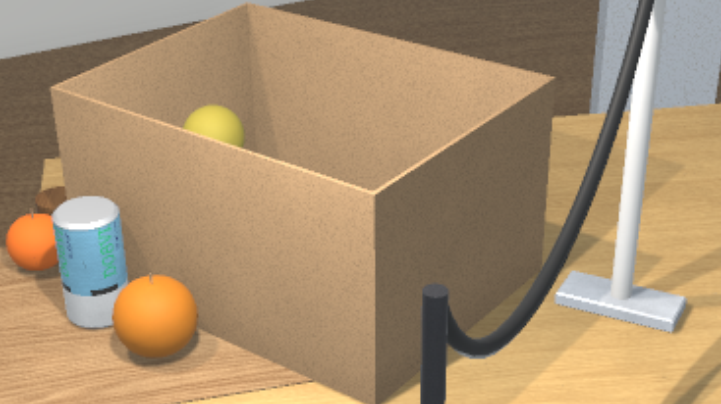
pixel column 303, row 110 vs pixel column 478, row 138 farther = Pixel column 303, row 110.
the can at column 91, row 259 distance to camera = 1.21 m.
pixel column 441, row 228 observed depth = 1.14 m.
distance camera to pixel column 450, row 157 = 1.12 m.
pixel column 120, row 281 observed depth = 1.25 m.
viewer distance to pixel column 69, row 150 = 1.27 m.
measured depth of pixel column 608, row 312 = 1.27 m.
